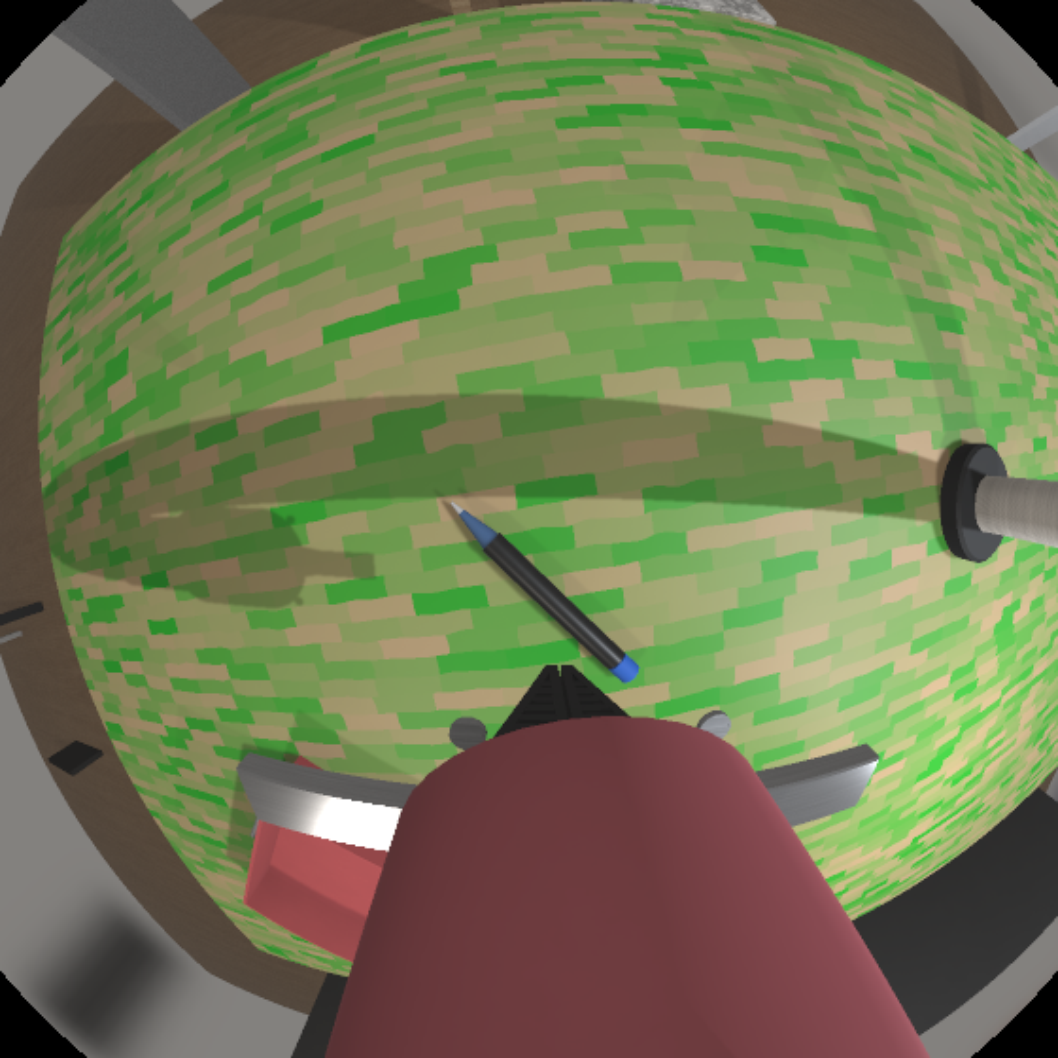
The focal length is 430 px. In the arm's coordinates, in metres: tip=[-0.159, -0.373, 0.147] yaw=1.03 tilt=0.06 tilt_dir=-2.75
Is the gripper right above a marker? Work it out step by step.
Marker: pixel (550, 597)
Spot straight below the gripper: (554, 574)
Gap right in the image ~ -0.002 m
Gap up in the image ~ -0.009 m
Image right, in the arm's axes = (cos(yaw), sin(yaw)) = (cos(1.03), sin(1.03)) = (0.515, 0.857)
Image up, in the arm's axes = (-sin(yaw), cos(yaw)) = (-0.857, 0.515)
Move = gap right * image right + gap up * image up = -0.002 * (0.515, 0.857) + (-0.009) * (-0.857, 0.515) = (0.007, -0.006) m
Goal = tip + move = (-0.159, -0.373) + (0.007, -0.006) = (-0.152, -0.379) m
Length of the move = sqrt(0.007**2 + (-0.006)**2) = 0.009 m
Lined up (within 0.02 m)? 0.009 < 0.02, so yes
